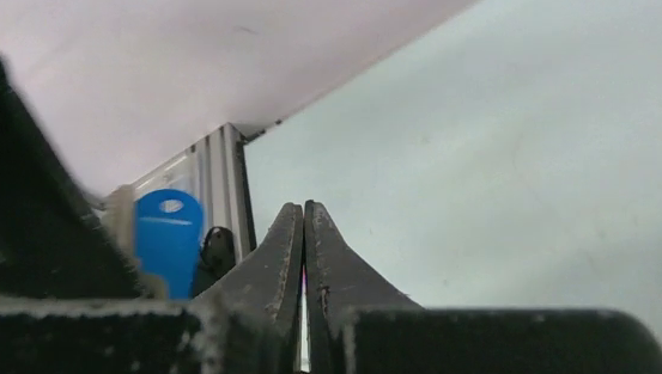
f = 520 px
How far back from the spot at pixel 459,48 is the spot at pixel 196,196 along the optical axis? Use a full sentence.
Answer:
Relative to the spot at pixel 459,48, the spot at pixel 196,196 is further back by 4.4 inches.
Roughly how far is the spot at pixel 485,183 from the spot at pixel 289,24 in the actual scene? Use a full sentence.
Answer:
The 3D distance between the spot at pixel 485,183 and the spot at pixel 289,24 comes to 14.3 inches.
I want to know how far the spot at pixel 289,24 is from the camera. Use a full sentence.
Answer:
The distance between the camera and the spot at pixel 289,24 comes out to 28.0 inches.
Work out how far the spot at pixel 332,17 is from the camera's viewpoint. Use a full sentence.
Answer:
The scene depth at the spot at pixel 332,17 is 28.2 inches.
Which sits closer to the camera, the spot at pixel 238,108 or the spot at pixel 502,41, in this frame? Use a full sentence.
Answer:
Of the spot at pixel 238,108 and the spot at pixel 502,41, the one in front from the camera's view is the spot at pixel 502,41.
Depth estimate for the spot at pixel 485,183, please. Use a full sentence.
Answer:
The image puts the spot at pixel 485,183 at a depth of 20.4 inches.
